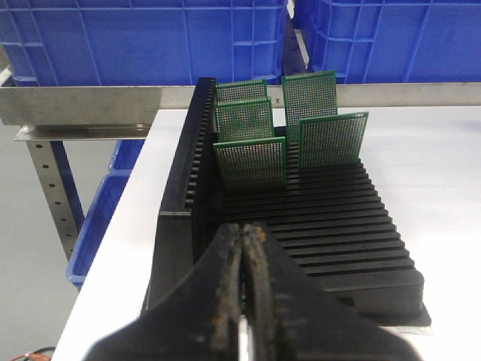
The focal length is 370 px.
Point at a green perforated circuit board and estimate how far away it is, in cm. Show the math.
Pixel: (331, 139)
Edge pixels: (299, 143), (362, 137)
Size in pixels = √((362 - 299)² + (143 - 137)²) = 63 px
Real size ≈ 6.2 cm
Depth = focal length × real size / size in pixels = 370 × 6.2 / 63 = 36.4 cm
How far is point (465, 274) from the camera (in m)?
0.303
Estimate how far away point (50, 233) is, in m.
1.430
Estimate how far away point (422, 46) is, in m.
0.539
